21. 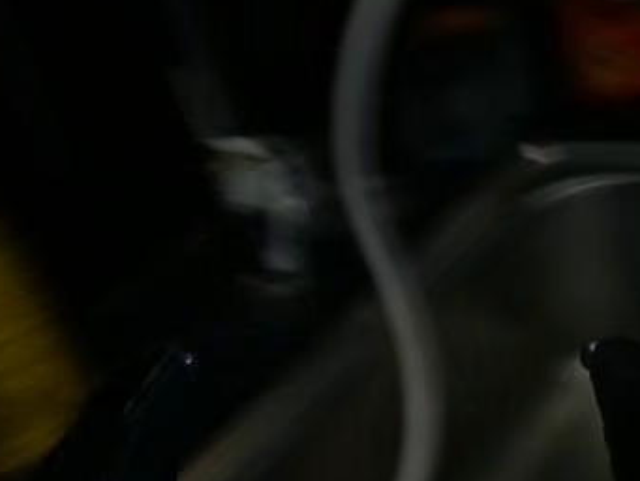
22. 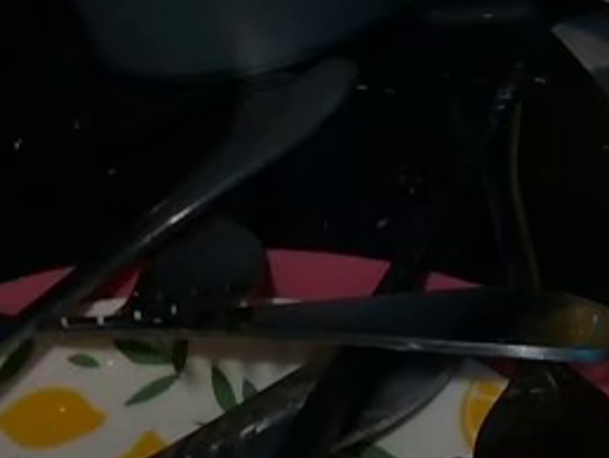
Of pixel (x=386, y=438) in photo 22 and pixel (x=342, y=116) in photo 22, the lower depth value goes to pixel (x=386, y=438) in photo 22.
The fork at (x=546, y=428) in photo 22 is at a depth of 13 cm.
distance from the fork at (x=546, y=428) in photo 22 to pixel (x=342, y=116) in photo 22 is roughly 15 cm
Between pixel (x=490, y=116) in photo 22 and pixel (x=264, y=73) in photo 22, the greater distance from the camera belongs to pixel (x=264, y=73) in photo 22.
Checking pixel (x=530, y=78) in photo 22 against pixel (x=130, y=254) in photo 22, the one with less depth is pixel (x=130, y=254) in photo 22.
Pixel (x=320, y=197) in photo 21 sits 47 cm from the camera.
